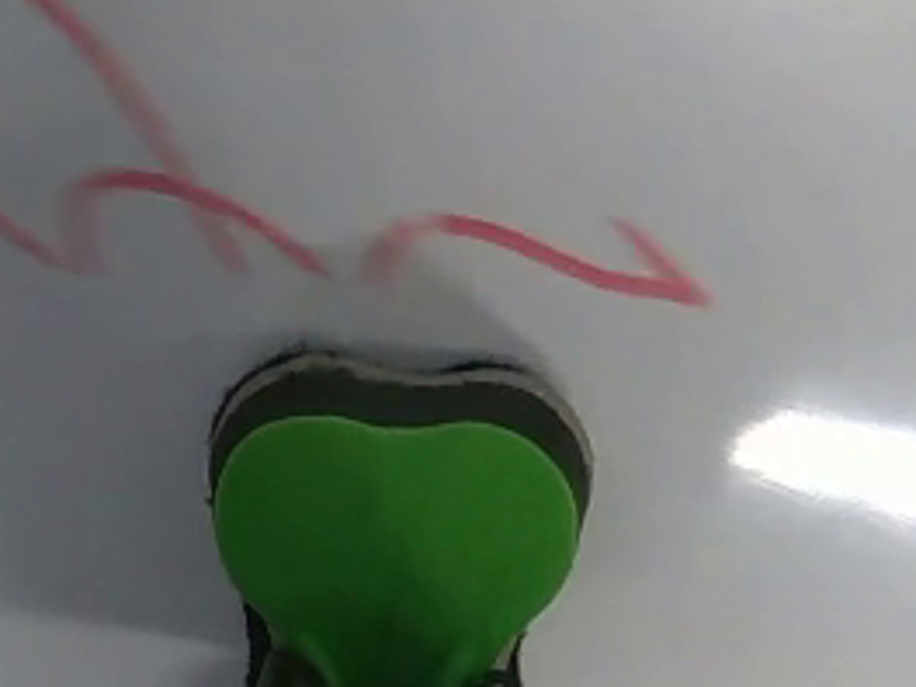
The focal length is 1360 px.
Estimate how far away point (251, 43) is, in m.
0.13
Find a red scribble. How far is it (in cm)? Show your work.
Position in the image: (664, 279)
Edges: (0, 233), (145, 89)
Apparent size = √((145 − 0)² + (233 − 89)²) = 204 px
Real size ≈ 2.2 cm
Distance from the camera = focal length × real size ÷ apparent size = 1360 × 2.2 ÷ 204 = 14.7 cm
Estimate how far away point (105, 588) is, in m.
0.16
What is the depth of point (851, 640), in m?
0.16
